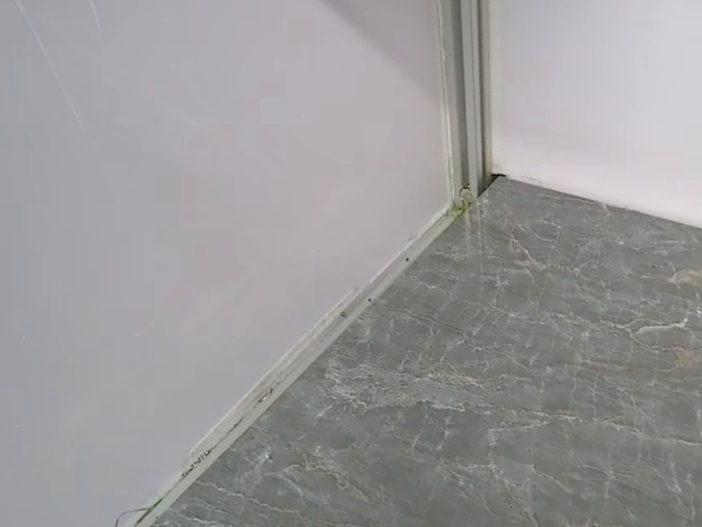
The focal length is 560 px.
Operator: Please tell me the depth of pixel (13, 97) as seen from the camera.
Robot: 29.3 cm from the camera.
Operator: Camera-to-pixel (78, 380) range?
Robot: About 33.2 cm.
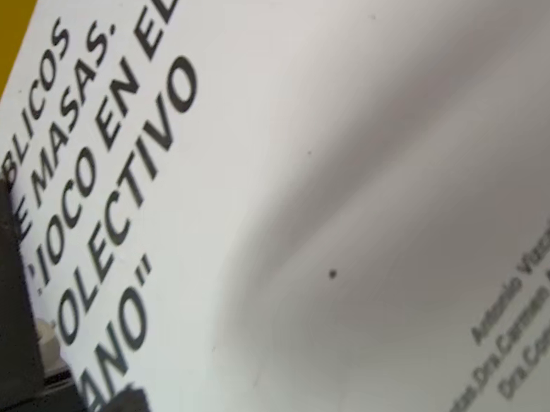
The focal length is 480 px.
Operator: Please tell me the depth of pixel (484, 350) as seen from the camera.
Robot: 8.0 cm from the camera.
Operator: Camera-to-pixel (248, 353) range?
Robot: About 11.8 cm.
